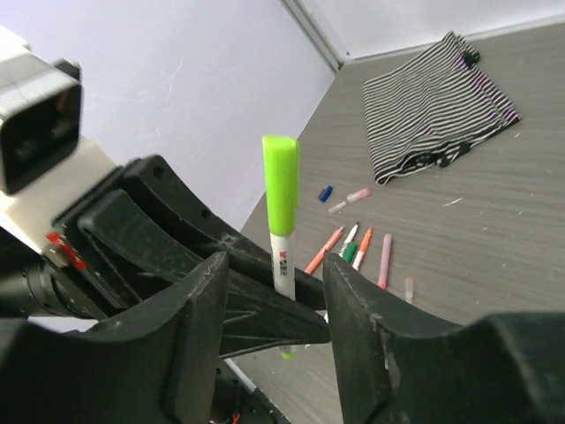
Which half of the picture would contain the striped cloth at (436, 106), right or left, after a flip that keeps the left and right edges where they are?
Answer: right
Using a depth slice that isolates whichever of the green cap at (281, 150) and the orange pen at (330, 243) is nearer, would the slice exclude the orange pen at (330, 243)?
Answer: yes
